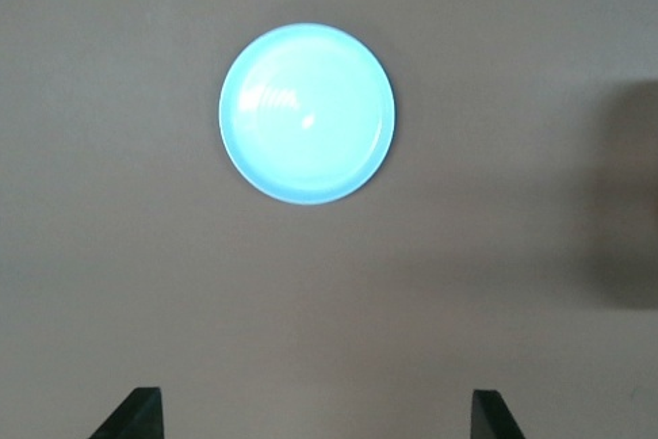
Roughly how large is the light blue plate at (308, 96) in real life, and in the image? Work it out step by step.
Real span ≈ 18.8 cm
Edges: (307, 23), (307, 203)
Span in the image = 203 − 23 = 180 px
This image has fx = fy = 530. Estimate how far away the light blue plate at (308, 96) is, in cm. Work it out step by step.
Distance from the camera = focal length × real span ÷ span in the image = 530 × 18.8 ÷ 180 = 55.4 cm
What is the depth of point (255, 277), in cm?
59.9
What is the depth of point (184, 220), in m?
0.59
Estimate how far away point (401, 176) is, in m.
0.58
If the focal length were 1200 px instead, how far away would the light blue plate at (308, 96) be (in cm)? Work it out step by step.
Distance from the camera = focal length × real span ÷ span in the image = 1200 × 18.8 ÷ 180 = 125.3 cm
